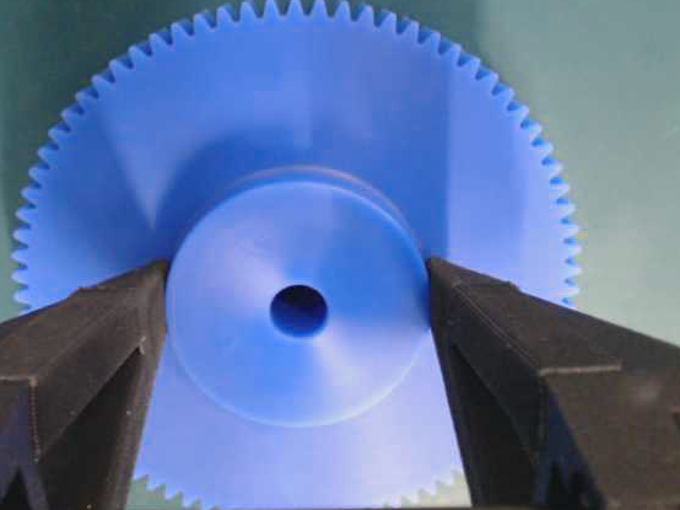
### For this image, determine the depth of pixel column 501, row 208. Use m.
Roughly 0.172 m from the viewpoint.

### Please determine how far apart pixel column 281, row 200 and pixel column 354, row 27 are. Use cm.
Looks like 3.8 cm.

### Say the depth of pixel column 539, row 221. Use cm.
The depth is 17.3 cm.

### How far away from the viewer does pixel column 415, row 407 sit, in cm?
18.1 cm or so.

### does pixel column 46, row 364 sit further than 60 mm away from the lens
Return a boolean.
true

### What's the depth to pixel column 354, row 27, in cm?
That's 15.8 cm.

